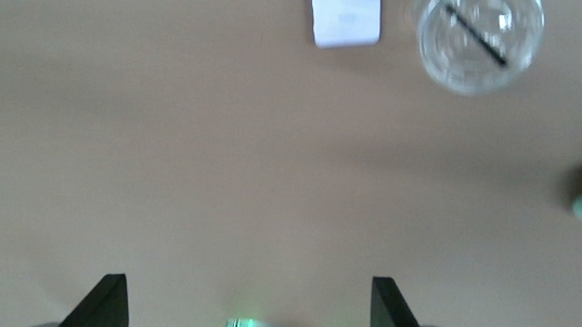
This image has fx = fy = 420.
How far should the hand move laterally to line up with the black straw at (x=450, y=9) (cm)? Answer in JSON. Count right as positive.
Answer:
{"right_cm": 14.9}
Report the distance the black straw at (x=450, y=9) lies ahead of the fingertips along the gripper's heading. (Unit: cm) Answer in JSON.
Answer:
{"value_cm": 18.9}
